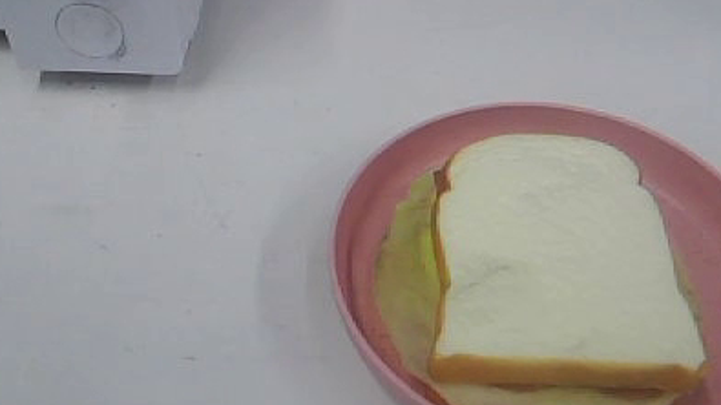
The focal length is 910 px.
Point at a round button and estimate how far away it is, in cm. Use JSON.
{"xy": [90, 28], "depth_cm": 49.3}
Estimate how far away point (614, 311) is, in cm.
38.0
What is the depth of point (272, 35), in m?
0.574
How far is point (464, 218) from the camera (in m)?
0.411
